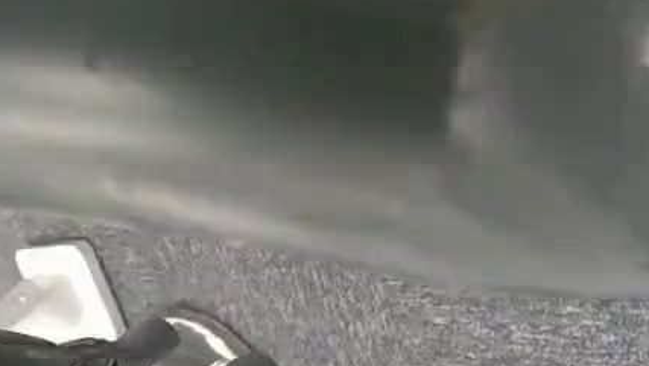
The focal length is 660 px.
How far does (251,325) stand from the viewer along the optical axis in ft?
3.08

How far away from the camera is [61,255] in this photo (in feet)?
3.99

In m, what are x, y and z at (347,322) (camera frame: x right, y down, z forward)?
(0.026, 0.176, 0.826)

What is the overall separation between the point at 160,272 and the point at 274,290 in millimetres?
239

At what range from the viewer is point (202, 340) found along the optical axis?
103.8 centimetres

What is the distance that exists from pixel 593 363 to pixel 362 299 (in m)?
0.26

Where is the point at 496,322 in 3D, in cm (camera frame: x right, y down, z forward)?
(17.7, 14.7, 70.3)

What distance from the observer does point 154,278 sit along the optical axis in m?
1.04

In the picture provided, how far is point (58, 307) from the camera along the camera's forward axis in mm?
1221

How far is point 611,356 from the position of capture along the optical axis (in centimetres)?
64.5

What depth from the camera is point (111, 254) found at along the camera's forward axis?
1.09 metres

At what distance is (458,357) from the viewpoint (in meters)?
0.75

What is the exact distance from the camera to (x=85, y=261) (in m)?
1.16

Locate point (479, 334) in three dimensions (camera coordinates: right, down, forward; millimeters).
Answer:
(164, 164, 720)
